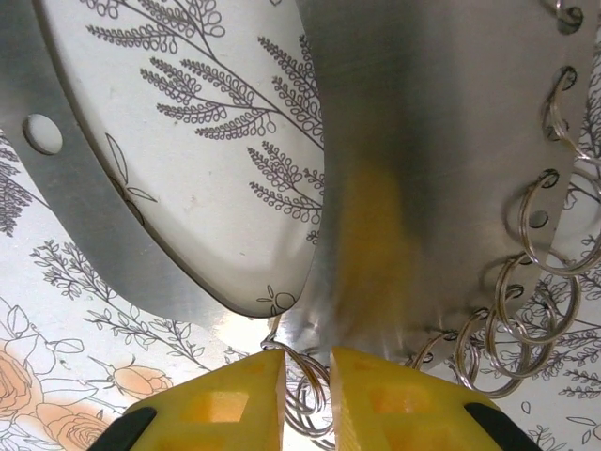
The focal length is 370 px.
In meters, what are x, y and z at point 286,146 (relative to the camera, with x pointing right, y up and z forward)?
(-0.004, 0.017, 0.080)

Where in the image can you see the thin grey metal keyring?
(524, 222)

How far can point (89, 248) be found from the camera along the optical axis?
0.095 m

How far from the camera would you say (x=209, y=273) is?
3.77 inches

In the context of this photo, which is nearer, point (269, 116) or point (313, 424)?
point (269, 116)

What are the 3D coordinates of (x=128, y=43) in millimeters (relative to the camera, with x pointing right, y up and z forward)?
(-35, 36, 73)

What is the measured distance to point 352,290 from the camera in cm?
9.5

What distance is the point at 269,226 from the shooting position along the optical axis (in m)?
0.089

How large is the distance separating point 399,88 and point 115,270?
83mm

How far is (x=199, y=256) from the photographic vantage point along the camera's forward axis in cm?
9.4

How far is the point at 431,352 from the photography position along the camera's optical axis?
4.04 inches

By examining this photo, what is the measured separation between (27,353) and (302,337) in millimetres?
87

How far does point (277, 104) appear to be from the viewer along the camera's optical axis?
0.076 meters

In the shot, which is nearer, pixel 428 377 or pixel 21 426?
pixel 428 377

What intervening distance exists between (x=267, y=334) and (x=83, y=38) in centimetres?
8.2

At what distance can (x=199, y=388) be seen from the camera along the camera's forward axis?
0.070m

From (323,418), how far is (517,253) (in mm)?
78
